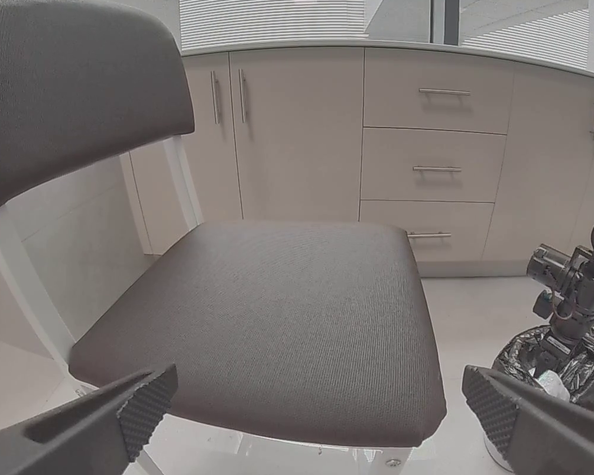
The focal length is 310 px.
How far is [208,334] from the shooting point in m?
0.300

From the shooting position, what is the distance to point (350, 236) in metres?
0.487

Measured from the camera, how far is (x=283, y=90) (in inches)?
31.32

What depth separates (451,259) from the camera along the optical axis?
39.37 inches

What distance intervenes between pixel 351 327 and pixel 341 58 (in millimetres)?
719

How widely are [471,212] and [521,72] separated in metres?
0.463

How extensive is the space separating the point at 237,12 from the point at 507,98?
112.7 cm

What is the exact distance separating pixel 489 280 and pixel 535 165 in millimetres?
477

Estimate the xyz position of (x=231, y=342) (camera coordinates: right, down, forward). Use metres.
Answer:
(-0.064, 0.102, 0.291)

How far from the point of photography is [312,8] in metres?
1.105

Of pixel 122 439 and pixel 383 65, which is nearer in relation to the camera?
pixel 122 439

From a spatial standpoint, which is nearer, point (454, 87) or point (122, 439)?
point (122, 439)

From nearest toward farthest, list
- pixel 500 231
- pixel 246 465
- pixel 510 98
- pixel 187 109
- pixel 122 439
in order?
pixel 122 439
pixel 187 109
pixel 246 465
pixel 510 98
pixel 500 231

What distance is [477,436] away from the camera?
55.7 centimetres

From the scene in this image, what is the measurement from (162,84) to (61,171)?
21.8 cm

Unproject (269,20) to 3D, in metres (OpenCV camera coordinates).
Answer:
(-0.130, -0.932, 1.143)

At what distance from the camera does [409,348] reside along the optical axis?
0.272 m

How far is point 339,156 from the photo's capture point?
0.869 metres

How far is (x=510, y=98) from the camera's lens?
721 millimetres

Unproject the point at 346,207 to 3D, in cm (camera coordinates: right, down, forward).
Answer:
(15.5, -9.2, 94.5)

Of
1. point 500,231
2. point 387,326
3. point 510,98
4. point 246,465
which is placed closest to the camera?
point 387,326

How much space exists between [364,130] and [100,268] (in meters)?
0.889

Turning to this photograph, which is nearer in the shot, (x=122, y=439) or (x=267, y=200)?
(x=122, y=439)
